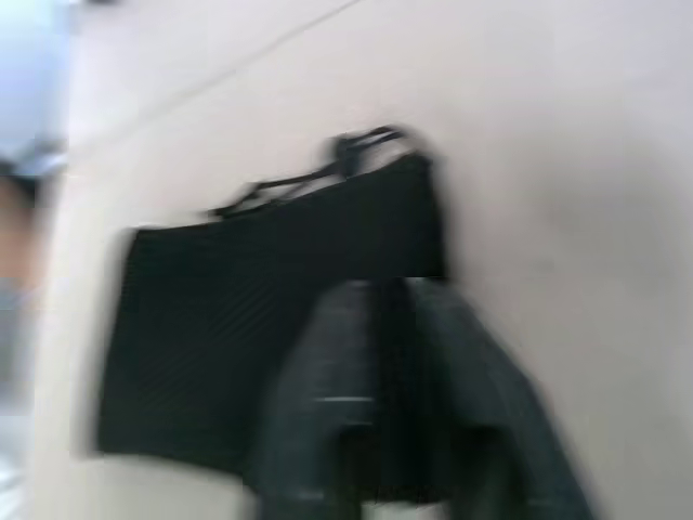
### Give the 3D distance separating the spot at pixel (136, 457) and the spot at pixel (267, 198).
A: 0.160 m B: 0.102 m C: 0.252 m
B

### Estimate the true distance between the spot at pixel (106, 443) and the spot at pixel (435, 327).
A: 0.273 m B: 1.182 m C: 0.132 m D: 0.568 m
C

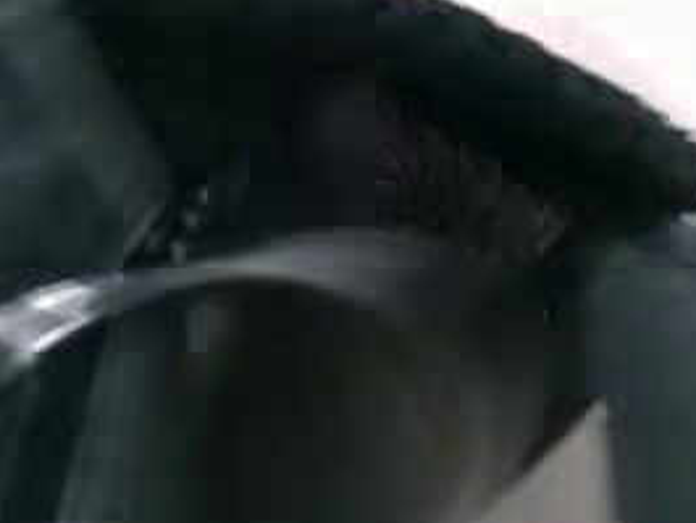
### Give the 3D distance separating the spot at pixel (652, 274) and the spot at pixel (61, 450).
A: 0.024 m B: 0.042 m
B

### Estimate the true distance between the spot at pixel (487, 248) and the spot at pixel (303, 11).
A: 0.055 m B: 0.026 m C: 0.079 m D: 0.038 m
B

